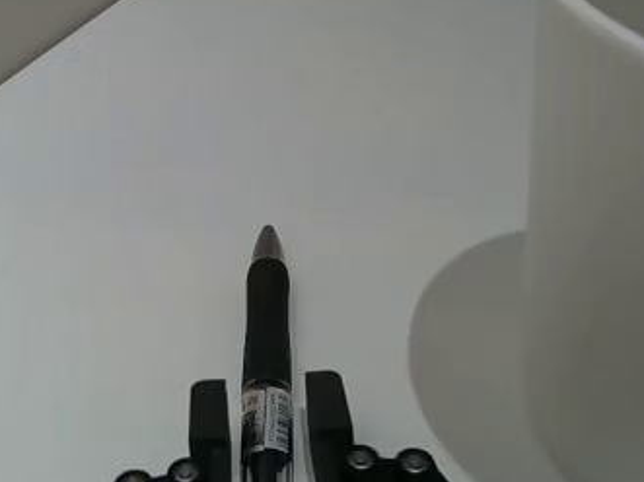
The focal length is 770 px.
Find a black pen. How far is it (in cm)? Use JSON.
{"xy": [267, 337], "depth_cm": 18.7}
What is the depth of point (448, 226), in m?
0.226
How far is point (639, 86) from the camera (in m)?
0.086
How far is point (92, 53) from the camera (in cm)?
31.9
